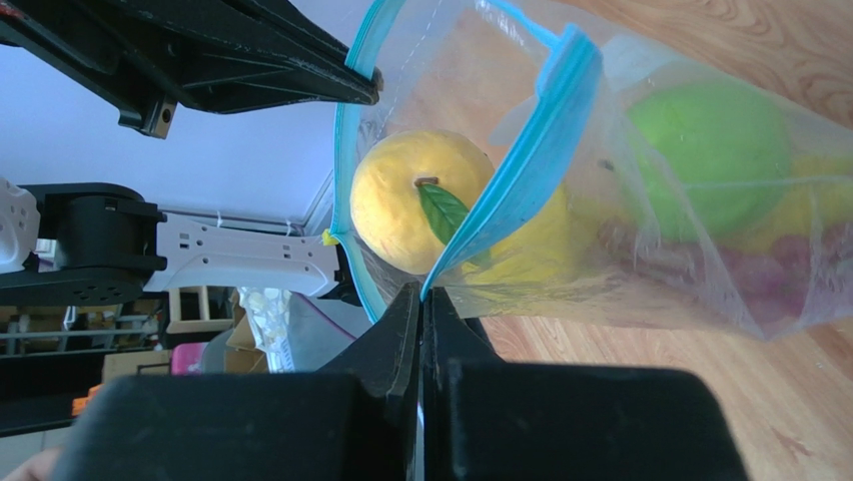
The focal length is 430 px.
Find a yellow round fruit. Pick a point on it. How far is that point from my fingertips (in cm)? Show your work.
Where the fingertips would meet: at (419, 288), depth: about 14.9 cm
Yellow round fruit: at (418, 154), depth: about 20.5 cm
Ahead = object depth - fingertip depth = 20.5 - 14.9 = 5.6 cm
Right of the fingertips: about 0.0 cm
Down from the fingertips: about -5.7 cm
Distance = sqrt(ahead^2 + right^2 + down^2) = sqrt(5.6^2 + 0.0^2 + (-5.7)^2) = 8.0 cm
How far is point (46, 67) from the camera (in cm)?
53.4
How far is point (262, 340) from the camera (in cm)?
90.5
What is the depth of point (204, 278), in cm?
42.2
